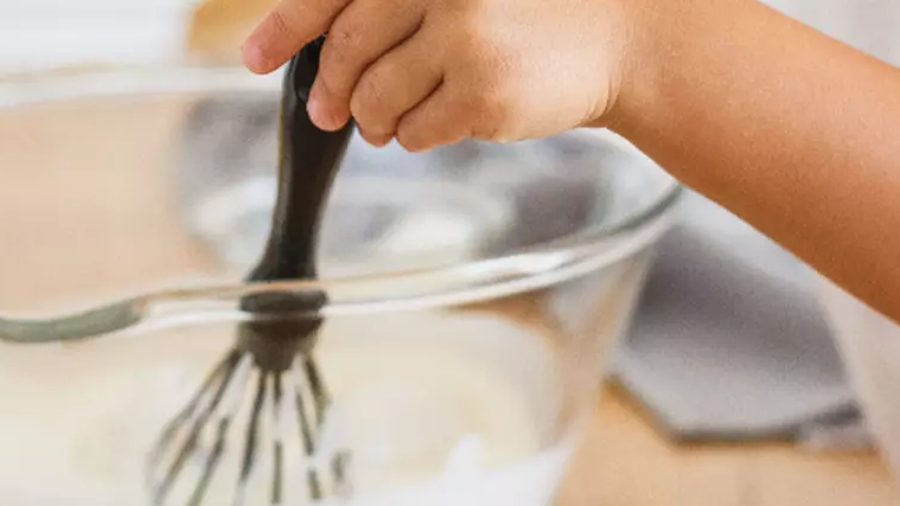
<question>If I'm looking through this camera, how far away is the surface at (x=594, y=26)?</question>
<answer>0.443 metres</answer>
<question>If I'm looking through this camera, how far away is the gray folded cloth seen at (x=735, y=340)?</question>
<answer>0.695 metres</answer>
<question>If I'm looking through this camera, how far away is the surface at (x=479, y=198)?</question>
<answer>0.664 metres</answer>
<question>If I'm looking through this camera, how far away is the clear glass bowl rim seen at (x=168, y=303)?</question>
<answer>0.454 metres</answer>
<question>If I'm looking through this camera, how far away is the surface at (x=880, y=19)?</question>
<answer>0.605 metres</answer>
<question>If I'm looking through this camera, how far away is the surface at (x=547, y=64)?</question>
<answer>0.431 metres</answer>
